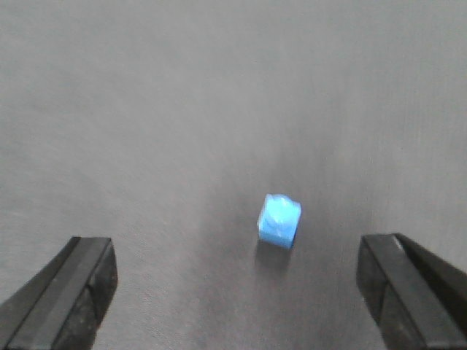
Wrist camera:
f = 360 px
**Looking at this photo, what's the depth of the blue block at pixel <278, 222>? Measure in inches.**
11.7

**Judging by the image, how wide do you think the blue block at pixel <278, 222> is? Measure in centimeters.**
3.1

